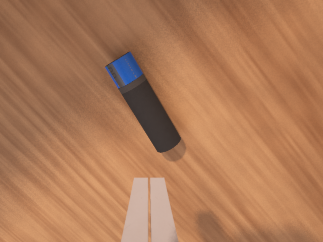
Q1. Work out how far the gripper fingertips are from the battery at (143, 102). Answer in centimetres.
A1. 7

